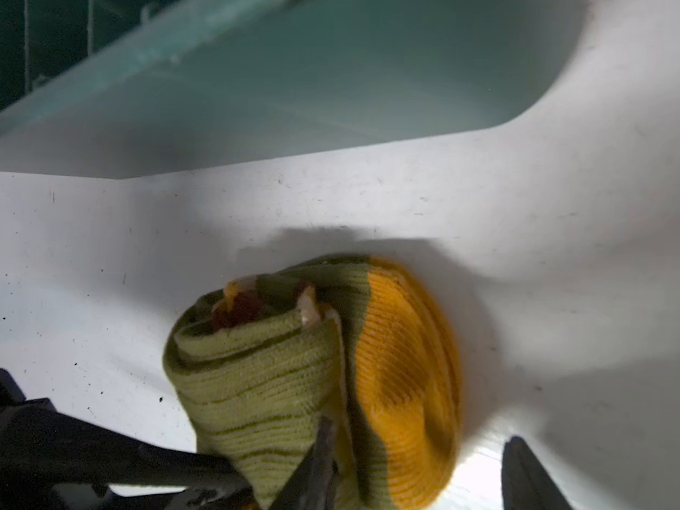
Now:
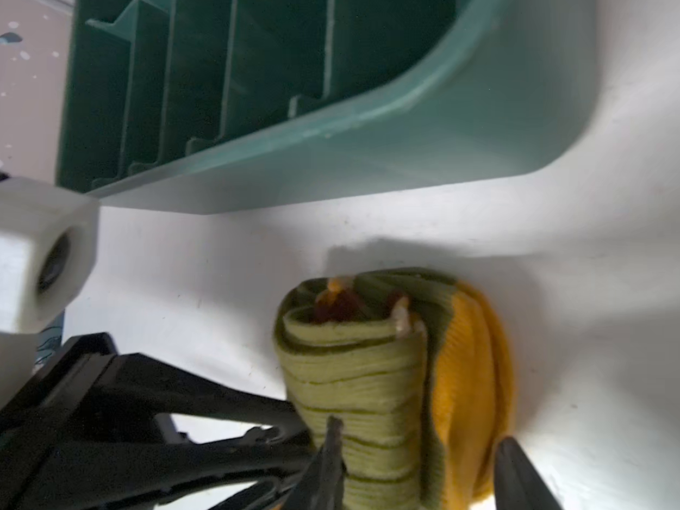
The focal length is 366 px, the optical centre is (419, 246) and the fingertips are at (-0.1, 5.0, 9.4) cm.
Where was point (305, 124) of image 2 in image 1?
[139, 41]
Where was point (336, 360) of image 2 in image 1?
[236, 369]
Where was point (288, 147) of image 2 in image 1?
[128, 81]
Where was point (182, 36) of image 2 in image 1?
out of view
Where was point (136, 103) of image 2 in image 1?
[0, 34]
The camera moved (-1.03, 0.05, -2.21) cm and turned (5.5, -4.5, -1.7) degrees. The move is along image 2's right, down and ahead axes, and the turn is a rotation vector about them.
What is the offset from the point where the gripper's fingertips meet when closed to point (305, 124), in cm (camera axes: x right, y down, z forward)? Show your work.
Same point in image 1: (139, 41)
Lens distortion: small
With the camera's turn undone = (139, 41) rotated by (-5.5, 4.5, 1.7) degrees = (198, 87)
Parallax in x = 198 - 305 = -107 px
Pixels from centre = 198 - 419 = -221 px
Depth = (focal length · move right - pixels from centre · move ahead) / parallax = (366 · (-1.03) - (-221) · (-2.21)) / (-107) = (-376.98 - 488.41) / (-107) = -865.39 / (-107) = 8.1 cm
Right of the camera ≈ -2.5 cm
Down from the camera ≈ -2.5 cm
Offset = (right, down, depth) - fingertips = (-2.5, -2.5, 8.1) - (-0.1, 5.0, 9.4) = (-2.4, -7.5, -1.3) cm
Between the fingers? no
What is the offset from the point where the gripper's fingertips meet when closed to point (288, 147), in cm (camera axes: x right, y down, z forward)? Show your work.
Same point in image 1: (128, 81)
Lens distortion: small
With the camera's turn undone = (128, 81) rotated by (-5.5, 4.5, 1.7) degrees = (186, 122)
Parallax in x = 186 - 288 = -102 px
Pixels from centre = 186 - 419 = -233 px
Depth = (focal length · move right - pixels from centre · move ahead) / parallax = (366 · (-1.03) - (-233) · (-2.21)) / (-102) = (-376.98 - 514.93) / (-102) = -891.91 / (-102) = 8.7 cm
Right of the camera ≈ -3.1 cm
Down from the camera ≈ -2.2 cm
Offset = (right, down, depth) - fingertips = (-3.1, -2.2, 8.7) - (-0.1, 5.0, 9.4) = (-3.0, -7.2, -0.7) cm
Between the fingers? no
